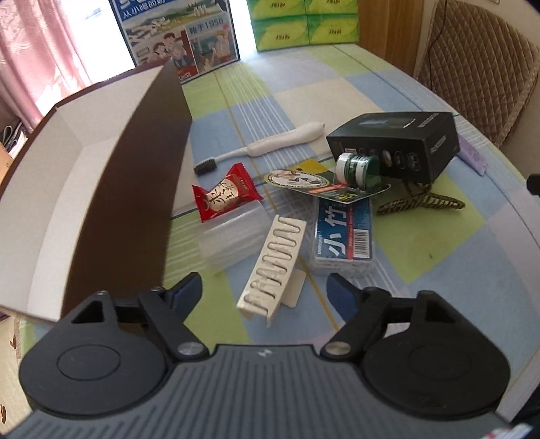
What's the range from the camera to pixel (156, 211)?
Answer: Maybe 0.242 m.
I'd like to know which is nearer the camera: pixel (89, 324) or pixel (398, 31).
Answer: Pixel (89, 324) is closest.
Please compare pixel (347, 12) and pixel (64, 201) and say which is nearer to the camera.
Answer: That's pixel (64, 201).
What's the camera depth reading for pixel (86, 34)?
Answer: Estimated at 0.835 m.
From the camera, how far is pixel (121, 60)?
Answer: That's 1.138 m.
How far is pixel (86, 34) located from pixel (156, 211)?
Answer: Roughly 1.444 m in a straight line.
